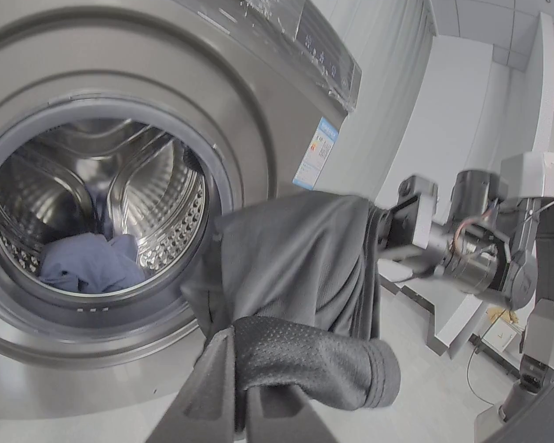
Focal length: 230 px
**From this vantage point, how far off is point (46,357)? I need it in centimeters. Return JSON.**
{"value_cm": 18.7}

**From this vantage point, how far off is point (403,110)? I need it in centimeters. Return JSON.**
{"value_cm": 194.9}

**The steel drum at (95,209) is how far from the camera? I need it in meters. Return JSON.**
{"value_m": 0.396}

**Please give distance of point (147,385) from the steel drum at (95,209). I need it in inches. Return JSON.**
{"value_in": 15.8}

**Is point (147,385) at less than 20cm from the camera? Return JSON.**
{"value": false}

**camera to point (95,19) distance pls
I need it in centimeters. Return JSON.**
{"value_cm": 10.0}

